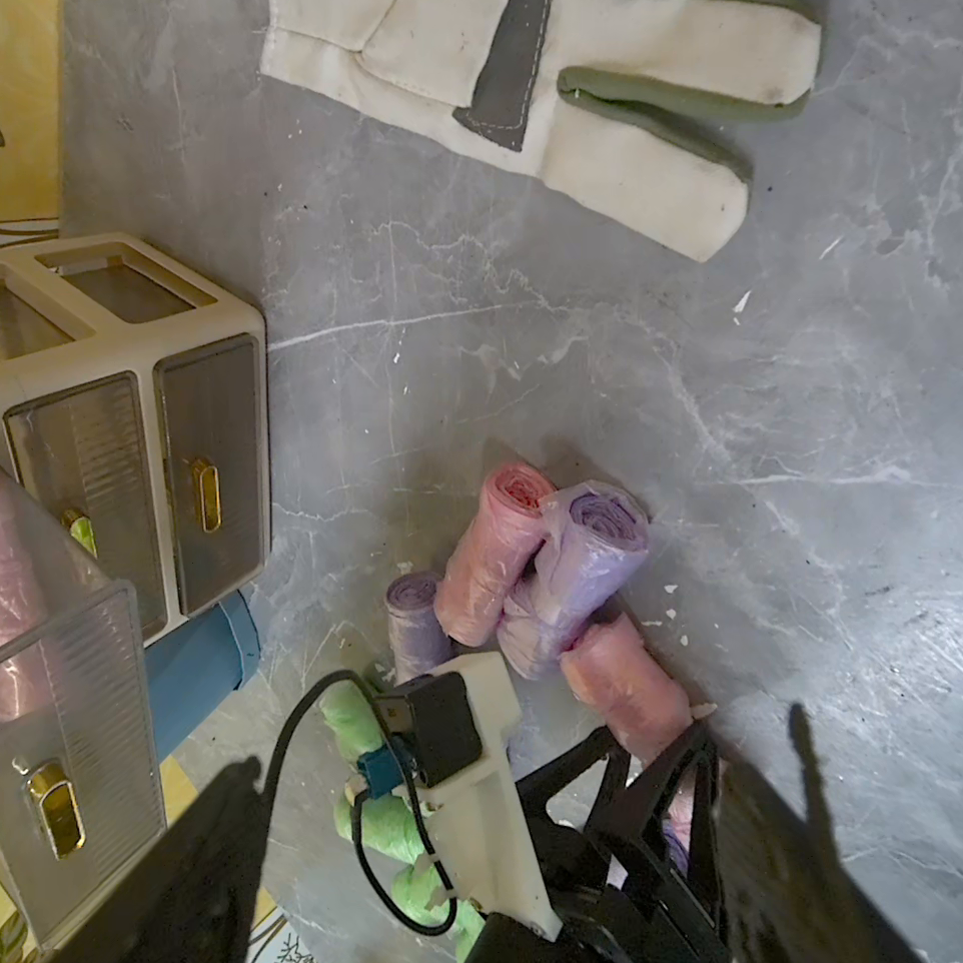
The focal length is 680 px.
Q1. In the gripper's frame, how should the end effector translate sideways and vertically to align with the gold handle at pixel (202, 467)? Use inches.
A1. The in-plane displacement from the gripper axis to the gold handle at pixel (202, 467) amounts to 6.8 inches to the left and 5.1 inches down.

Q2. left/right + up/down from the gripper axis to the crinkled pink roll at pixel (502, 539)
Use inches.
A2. Shift 0.5 inches to the right and 4.1 inches down.

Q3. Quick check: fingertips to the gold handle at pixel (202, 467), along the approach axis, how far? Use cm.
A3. Around 30.0 centimetres to go.

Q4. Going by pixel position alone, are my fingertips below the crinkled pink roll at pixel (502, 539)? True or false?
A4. True.

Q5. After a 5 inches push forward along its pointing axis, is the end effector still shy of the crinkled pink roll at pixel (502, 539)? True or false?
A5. True

